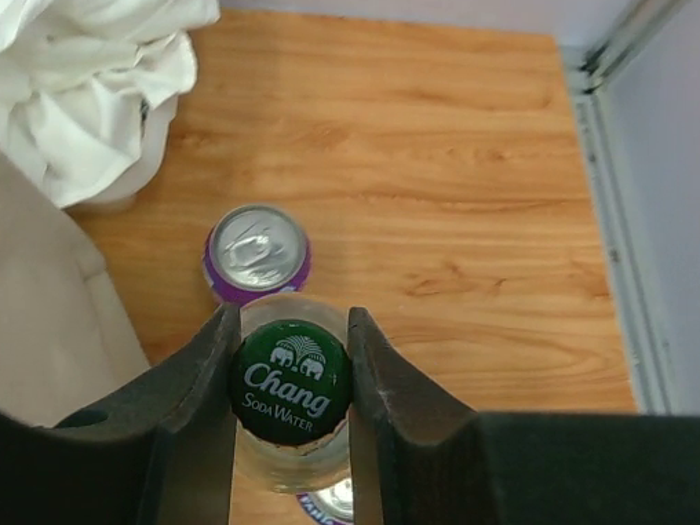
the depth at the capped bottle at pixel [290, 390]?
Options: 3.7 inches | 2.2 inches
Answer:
3.7 inches
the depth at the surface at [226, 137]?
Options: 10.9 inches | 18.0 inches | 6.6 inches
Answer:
18.0 inches
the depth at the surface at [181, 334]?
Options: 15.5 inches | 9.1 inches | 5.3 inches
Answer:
15.5 inches
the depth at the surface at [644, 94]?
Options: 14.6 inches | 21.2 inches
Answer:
21.2 inches
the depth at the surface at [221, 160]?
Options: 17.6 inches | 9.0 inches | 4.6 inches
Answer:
17.6 inches
